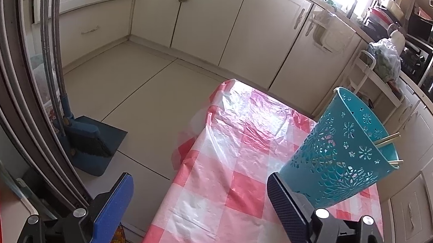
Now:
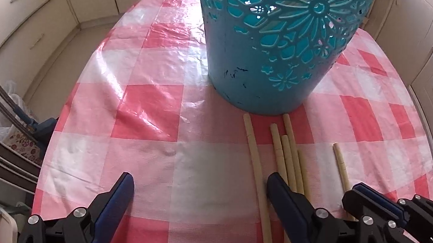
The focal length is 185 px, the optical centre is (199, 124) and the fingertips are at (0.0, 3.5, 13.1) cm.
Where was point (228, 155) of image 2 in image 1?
[282, 231]
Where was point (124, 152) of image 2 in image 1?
[233, 217]
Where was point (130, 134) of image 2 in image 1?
[237, 207]
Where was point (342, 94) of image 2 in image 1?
[338, 208]
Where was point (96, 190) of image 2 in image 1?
[214, 237]
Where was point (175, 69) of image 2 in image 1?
[261, 170]
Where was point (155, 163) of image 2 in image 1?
[249, 228]
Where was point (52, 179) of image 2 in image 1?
[174, 222]
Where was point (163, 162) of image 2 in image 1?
[253, 228]
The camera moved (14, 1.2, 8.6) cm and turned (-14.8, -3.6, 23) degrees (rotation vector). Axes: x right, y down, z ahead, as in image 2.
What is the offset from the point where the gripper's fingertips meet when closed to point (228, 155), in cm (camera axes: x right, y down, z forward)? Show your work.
Same point in image 1: (282, 231)
Lens distortion: too large to triangulate
Estimated depth ≈ 12.8 cm
Right of the camera = (x - centre x) × depth / focal length = (228 - 199) × 12.8 / 185 = 2.0 cm
Down from the camera = (y - centre y) × depth / focal length = (155 - 124) × 12.8 / 185 = 2.1 cm
Offset = (right, down, depth) - fingertips = (2.0, 2.1, 12.8) - (0.0, 3.5, 13.1) = (2.0, -1.4, -0.3) cm
Between the fingers? maybe
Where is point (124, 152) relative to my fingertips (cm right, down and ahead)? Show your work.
Same point in image 1: (233, 217)
Lens distortion: too large to triangulate
Estimated depth ≈ 12.9 cm
Right of the camera ≈ -5.6 cm
Down from the camera ≈ 2.1 cm
Offset = (right, down, depth) - fingertips = (-5.6, 2.1, 12.9) - (0.0, 3.5, 13.1) = (-5.6, -1.4, -0.2) cm
Between the fingers? no
